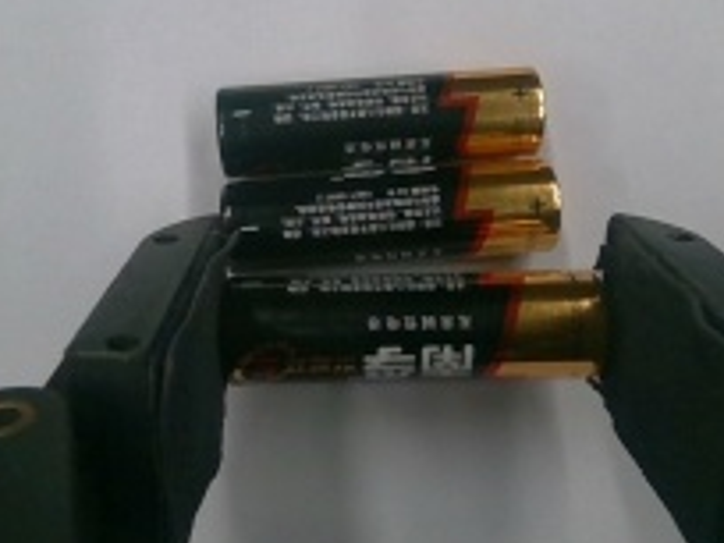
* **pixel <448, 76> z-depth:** 11.5 centimetres
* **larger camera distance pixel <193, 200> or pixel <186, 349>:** pixel <193, 200>
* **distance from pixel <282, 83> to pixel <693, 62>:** 7.1 centimetres
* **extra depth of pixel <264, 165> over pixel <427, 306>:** 2.8 centimetres
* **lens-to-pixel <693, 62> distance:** 13.0 centimetres
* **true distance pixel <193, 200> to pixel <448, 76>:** 4.4 centimetres
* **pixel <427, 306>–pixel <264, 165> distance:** 4.0 centimetres
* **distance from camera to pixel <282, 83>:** 11.5 centimetres
